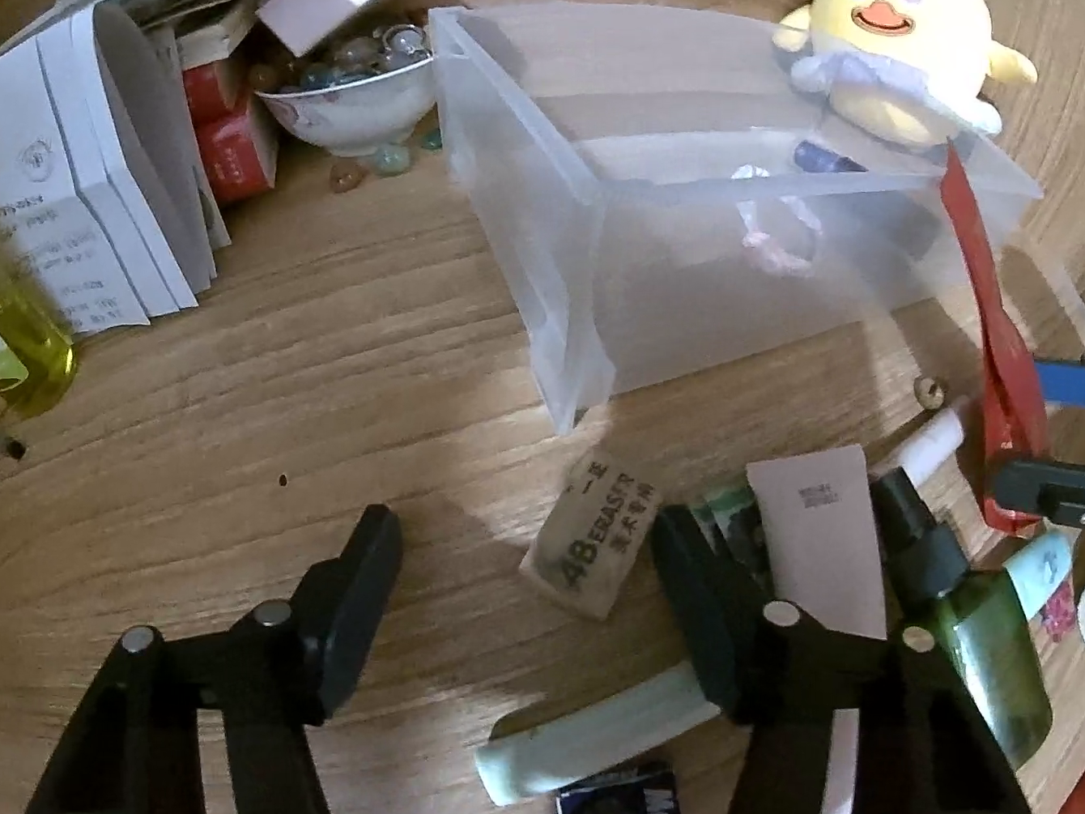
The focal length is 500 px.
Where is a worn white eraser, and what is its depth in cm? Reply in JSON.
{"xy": [580, 558], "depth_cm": 11.3}
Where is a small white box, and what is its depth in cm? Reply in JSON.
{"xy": [292, 24], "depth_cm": 16.0}
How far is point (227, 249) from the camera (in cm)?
19.4
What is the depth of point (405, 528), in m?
0.127
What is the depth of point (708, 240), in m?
0.096
